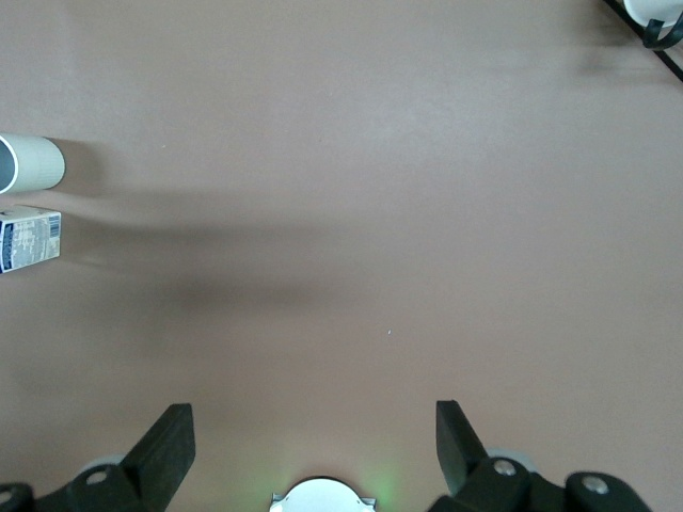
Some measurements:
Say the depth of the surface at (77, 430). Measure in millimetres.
730 millimetres

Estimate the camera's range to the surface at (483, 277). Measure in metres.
0.636 metres

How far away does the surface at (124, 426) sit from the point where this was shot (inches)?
28.5 inches

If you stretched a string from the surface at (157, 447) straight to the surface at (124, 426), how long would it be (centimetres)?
73.2 centimetres

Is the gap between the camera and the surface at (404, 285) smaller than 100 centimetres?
yep

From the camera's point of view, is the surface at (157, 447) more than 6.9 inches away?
nope

